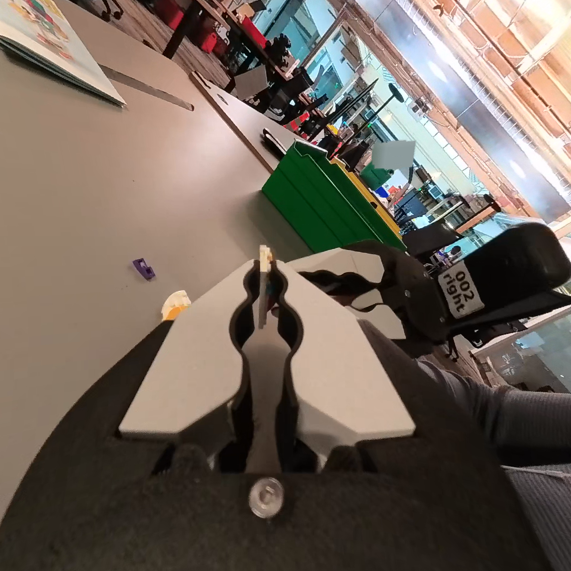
<question>Depth to the disc at (263, 283), please. Measure in inches.</question>
<answer>5.2</answer>
<question>Point (209, 349): less than 7 in from camera? Reply YES or NO.</question>
<answer>YES.</answer>
<question>Range to point (567, 540)? Measure in inches.</question>
<answer>7.9</answer>
<question>How far back from the lens is point (256, 183)? Measure in inches.</question>
<answer>21.8</answer>
<question>Need the closer of point (241, 455) and point (55, 559) to the camera.</question>
<answer>point (55, 559)</answer>
<question>Compare the depth of point (431, 437) and point (30, 117); which is closer to the camera?</question>
<answer>point (431, 437)</answer>
<question>how far away is the disc at (263, 283) from point (30, 117)
Measure in inches.</question>
<answer>9.9</answer>
